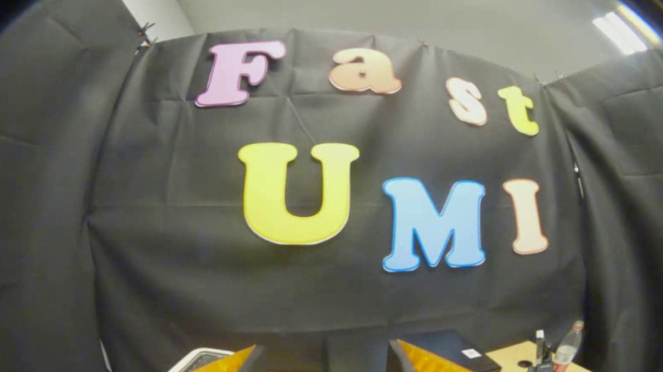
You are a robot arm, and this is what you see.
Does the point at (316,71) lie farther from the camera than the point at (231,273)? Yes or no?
yes

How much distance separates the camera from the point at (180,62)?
It's roughly 0.810 m from the lens.

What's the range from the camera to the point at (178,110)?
Estimated at 0.770 m.

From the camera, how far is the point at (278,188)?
Looks like 0.756 m.

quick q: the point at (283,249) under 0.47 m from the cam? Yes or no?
no

